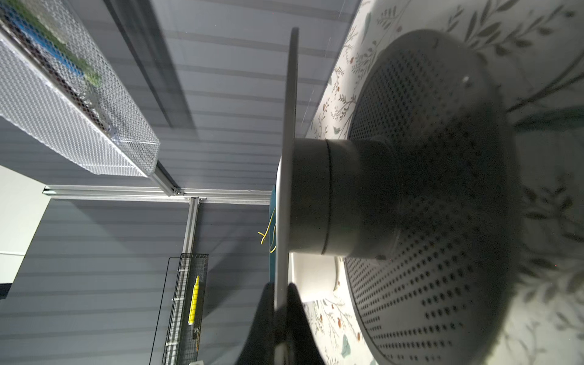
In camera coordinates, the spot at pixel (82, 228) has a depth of 793mm.
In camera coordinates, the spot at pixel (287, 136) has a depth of 75mm.
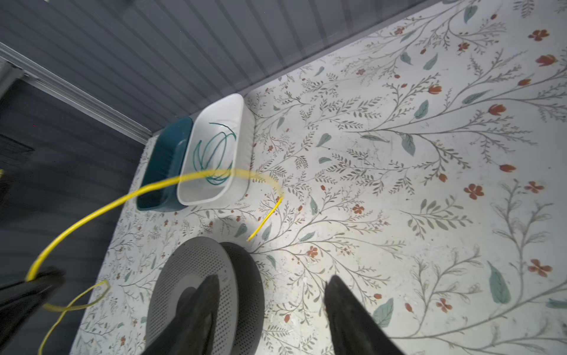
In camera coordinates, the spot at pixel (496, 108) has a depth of 248mm.
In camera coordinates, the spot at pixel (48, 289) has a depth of 142mm.
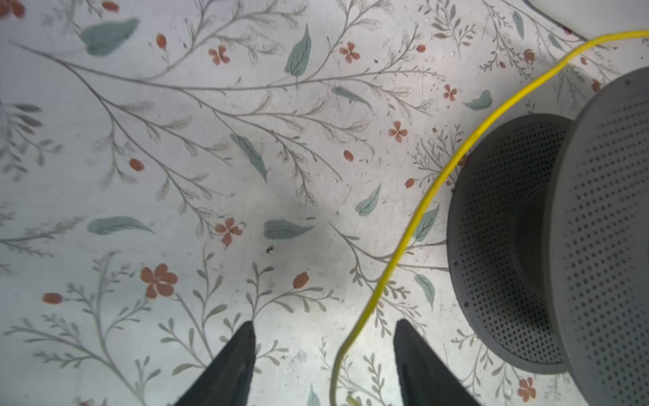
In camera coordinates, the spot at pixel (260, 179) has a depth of 146mm.
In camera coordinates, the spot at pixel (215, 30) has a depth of 144mm.
